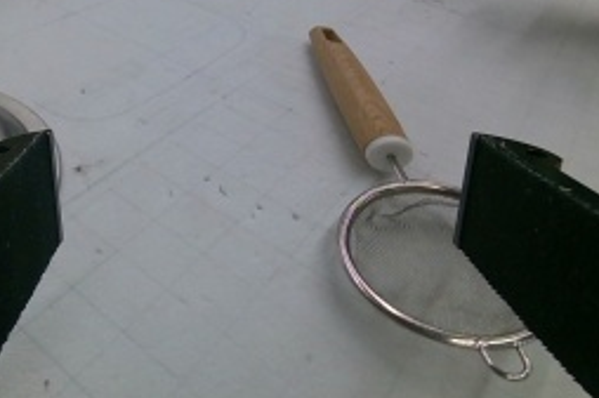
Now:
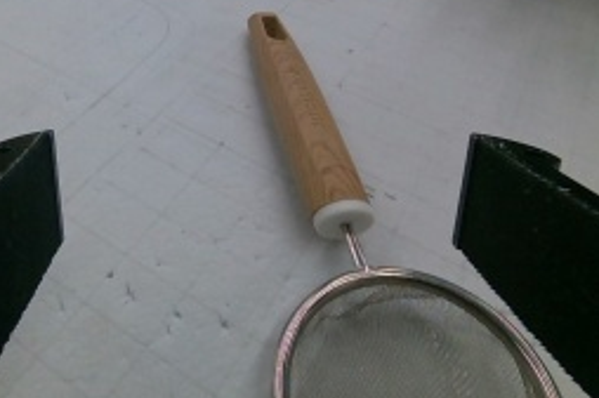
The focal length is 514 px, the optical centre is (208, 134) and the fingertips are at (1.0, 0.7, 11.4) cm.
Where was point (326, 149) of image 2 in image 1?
[376, 106]
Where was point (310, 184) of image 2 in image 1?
[363, 126]
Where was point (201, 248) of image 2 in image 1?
[276, 170]
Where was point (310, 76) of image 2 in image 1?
[361, 66]
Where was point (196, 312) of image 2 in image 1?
[273, 207]
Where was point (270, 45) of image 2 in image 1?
[328, 45]
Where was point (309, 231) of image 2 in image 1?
[361, 164]
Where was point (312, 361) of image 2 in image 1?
[367, 242]
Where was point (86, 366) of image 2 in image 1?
[192, 229]
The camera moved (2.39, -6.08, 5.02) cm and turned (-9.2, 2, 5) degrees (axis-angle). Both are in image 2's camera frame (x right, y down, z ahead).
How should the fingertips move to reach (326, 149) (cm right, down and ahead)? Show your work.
Match in image 1: (376, 106)
Lens distortion: small
Without the rotation = (376, 106) rotated by (9.2, -2, -5) degrees = (353, 8)
Parallax in y = 8 - 149 = -141 px
Pixels from centre = 8 - 134 = -126 px
Depth = (focal length * move down - pixels from centre * move ahead) / parallax = (514 * (-6.08) - (-126) * 5.02) / (-141) = (-3125.12 - (-632.52)) / (-141) = -2492.6 / (-141) = 17.7 cm
Right of the camera = (x - centre x) * depth / focal length = (326 - 208) * 17.7 / 514 = 4.1 cm
Down from the camera = (y - centre y) * depth / focal length = (149 - 134) * 17.7 / 514 = 0.5 cm
Offset = (right, down, depth) - fingertips = (4.1, 0.5, 17.7) - (1.0, 0.7, 11.4) = (3.1, -0.2, 6.3) cm
Is that point where the fingertips would close? no
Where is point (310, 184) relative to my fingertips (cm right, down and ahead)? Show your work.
Match in image 1: (363, 126)
Lens distortion: small
Without the rotation = (363, 126) rotated by (9.2, -2, -5) degrees = (341, 30)
Parallax in y = 30 - 184 = -154 px
Pixels from centre = 30 - 134 = -104 px
Depth = (focal length * move down - pixels from centre * move ahead) / parallax = (514 * (-6.08) - (-104) * 5.02) / (-154) = (-3125.12 - (-522.08)) / (-154) = -2603.04 / (-154) = 16.9 cm
Right of the camera = (x - centre x) * depth / focal length = (310 - 208) * 16.9 / 514 = 3.4 cm
Down from the camera = (y - centre y) * depth / focal length = (184 - 134) * 16.9 / 514 = 1.6 cm
Offset = (right, down, depth) - fingertips = (3.4, 1.6, 16.9) - (1.0, 0.7, 11.4) = (2.4, 0.9, 5.5) cm
Is that point where the fingertips would close? no
